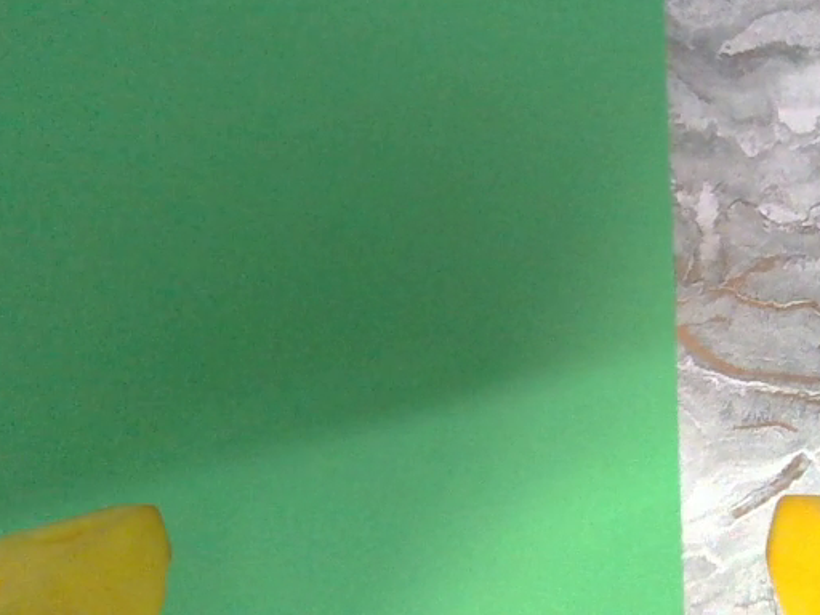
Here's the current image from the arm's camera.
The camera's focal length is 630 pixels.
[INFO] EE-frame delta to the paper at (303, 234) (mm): left by 30, up by 32 and forward by 41
